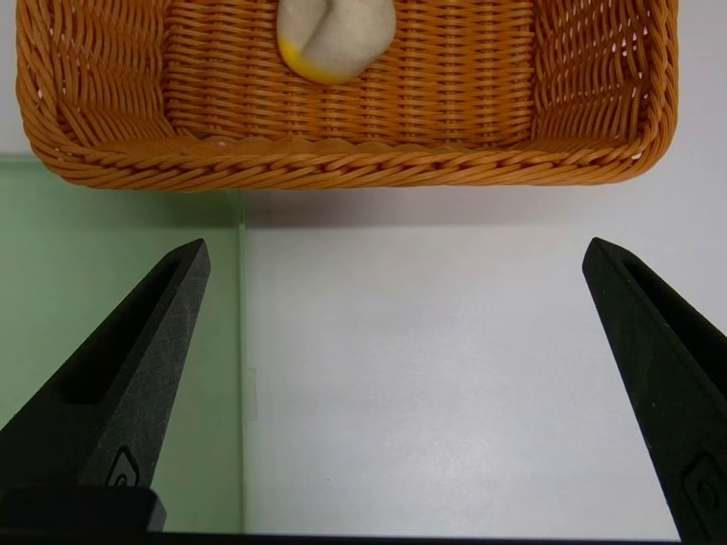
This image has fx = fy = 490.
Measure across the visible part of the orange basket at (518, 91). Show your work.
Actual size ≈ 29.1 cm
Opposite edges: (17, 95), (676, 95)
Size in the image = 676 − 17 = 659 px
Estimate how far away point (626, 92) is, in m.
0.236
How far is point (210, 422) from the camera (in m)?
0.293
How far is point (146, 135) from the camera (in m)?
0.258
